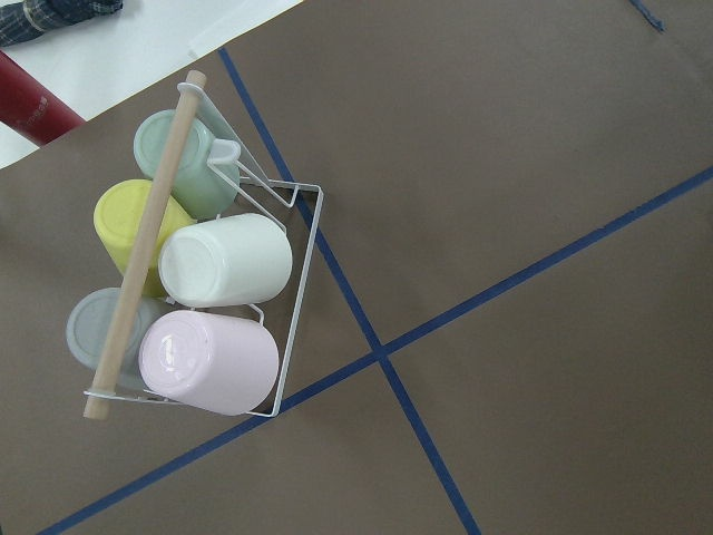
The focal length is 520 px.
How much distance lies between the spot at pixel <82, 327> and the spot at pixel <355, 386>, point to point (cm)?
approximately 23.4 cm
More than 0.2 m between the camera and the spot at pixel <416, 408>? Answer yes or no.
yes
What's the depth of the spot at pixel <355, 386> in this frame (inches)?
approximately 18.8 in
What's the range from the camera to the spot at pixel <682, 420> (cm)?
approximately 42.8 cm
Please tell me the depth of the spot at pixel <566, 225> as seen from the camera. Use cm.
approximately 48.5 cm
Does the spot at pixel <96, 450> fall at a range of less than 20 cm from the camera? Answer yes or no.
no
